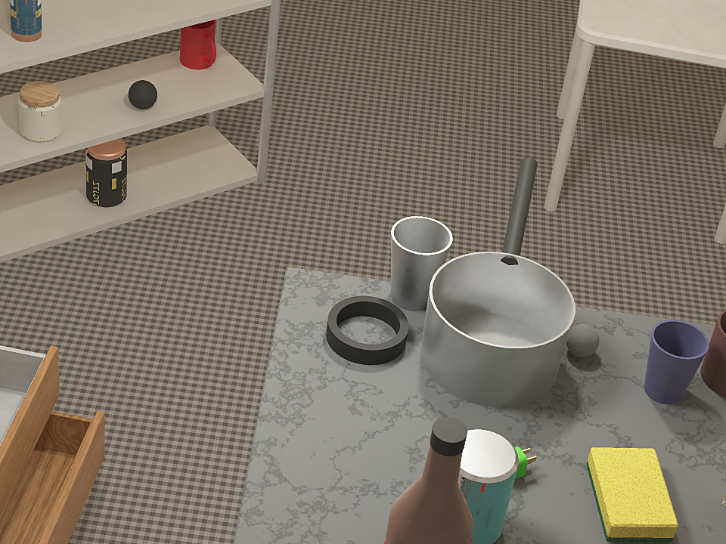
estimated 3D distance, the cup seen at 673,360 to the ball seen at 583,341 (feet): 0.4
closest to lens, the ball seen at 583,341 or the surface at 707,87: ball seen at 583,341
the cup seen at 673,360 z distance from camera (feet): 5.7
measured depth of the pot seen at 498,316 (feet): 6.1
the surface at 181,99 distance from the pot seen at 498,316 (feet): 4.7
the surface at 703,396 distance to camera (feet): 5.9
the surface at 476,349 or the surface at 538,217 farther away: surface at 538,217
